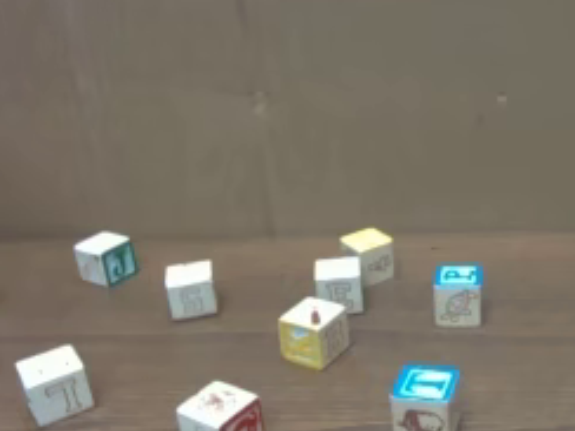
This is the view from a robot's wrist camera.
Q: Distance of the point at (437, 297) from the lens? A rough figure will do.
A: It's roughly 482 mm from the lens.
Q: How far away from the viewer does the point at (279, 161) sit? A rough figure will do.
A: Somewhere near 643 mm.
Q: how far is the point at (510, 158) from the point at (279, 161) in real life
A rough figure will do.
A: Roughly 188 mm in a straight line.
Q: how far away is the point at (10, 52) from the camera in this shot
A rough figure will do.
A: Roughly 668 mm.
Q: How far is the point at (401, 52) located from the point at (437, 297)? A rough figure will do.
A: The distance is about 205 mm.
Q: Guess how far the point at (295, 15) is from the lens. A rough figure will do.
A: I'd estimate 594 mm.
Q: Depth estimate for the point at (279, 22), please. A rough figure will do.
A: Roughly 599 mm from the viewpoint.
